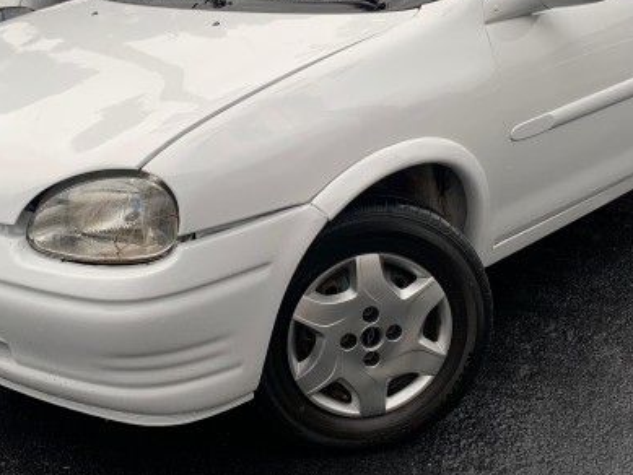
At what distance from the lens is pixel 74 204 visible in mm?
2395

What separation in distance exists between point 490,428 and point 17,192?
4.74ft

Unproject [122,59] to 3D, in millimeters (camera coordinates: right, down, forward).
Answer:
(-535, -492, 2915)

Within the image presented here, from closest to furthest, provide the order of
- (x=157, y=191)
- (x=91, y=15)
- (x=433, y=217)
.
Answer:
1. (x=157, y=191)
2. (x=433, y=217)
3. (x=91, y=15)

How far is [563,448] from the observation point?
9.56 ft

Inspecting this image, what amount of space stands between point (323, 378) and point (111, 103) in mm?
866

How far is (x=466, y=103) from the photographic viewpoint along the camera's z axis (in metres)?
2.95

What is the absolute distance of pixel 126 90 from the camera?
2683 mm

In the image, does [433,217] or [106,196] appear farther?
[433,217]

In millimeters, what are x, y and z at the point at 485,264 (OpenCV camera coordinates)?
(504, 78, 3230)

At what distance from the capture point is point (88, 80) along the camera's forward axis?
2797mm

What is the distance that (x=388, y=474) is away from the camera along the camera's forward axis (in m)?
2.78

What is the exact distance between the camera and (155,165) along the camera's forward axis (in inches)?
92.5

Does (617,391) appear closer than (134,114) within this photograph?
No

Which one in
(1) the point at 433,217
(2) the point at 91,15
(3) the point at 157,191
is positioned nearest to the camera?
(3) the point at 157,191

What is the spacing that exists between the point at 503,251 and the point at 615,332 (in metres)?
0.63

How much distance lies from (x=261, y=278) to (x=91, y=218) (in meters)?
0.41

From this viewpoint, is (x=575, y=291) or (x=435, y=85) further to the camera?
(x=575, y=291)

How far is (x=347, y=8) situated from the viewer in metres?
3.05

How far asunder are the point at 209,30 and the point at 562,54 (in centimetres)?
110

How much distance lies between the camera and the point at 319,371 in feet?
8.89

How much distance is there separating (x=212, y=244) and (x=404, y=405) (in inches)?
31.1

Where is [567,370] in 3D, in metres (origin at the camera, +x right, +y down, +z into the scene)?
(0.77, 0.41, 3.38)
